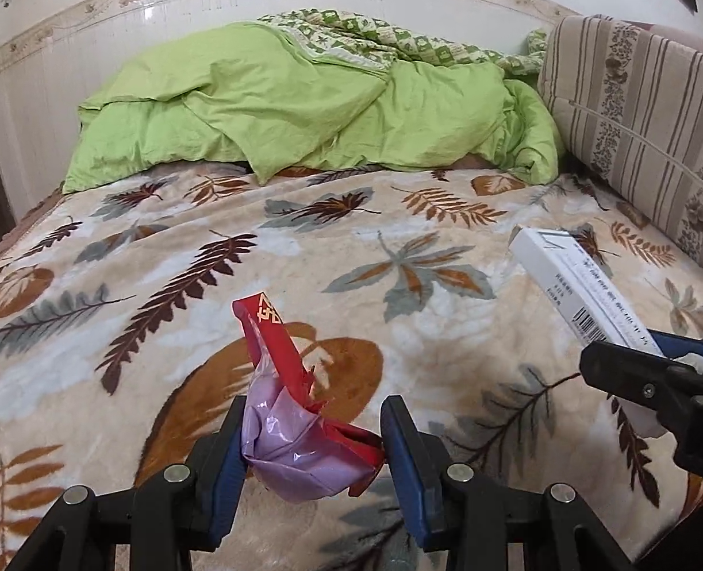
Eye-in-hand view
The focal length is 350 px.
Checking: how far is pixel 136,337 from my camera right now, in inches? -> Estimated at 9.2 inches.
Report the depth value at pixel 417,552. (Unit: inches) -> 4.9 inches.
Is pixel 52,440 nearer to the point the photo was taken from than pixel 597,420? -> Yep
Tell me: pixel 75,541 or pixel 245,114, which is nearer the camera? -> Pixel 75,541, by the look of it.
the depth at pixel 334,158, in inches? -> 24.7 inches, roughly.
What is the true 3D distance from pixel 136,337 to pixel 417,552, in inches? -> The distance is about 9.5 inches.
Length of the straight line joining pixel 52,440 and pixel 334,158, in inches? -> It's about 23.9 inches.
